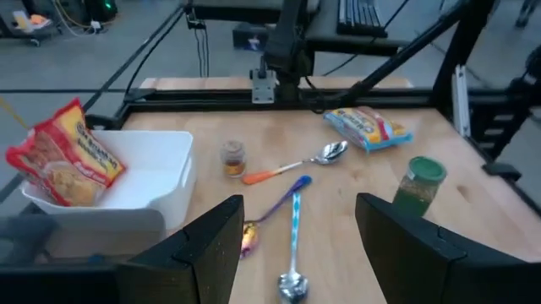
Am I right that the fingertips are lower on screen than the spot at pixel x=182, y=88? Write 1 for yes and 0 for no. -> 1
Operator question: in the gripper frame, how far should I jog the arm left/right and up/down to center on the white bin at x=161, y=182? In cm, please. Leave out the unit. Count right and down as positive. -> [-19.8, 14.4]
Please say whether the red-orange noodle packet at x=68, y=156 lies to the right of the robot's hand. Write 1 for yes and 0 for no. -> 0
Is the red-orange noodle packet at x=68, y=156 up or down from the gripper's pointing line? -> down
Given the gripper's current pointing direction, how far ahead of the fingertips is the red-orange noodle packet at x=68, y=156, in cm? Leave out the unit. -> 24.6
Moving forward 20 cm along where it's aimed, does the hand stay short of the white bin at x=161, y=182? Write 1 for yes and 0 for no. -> 1
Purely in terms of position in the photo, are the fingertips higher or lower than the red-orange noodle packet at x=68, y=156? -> lower
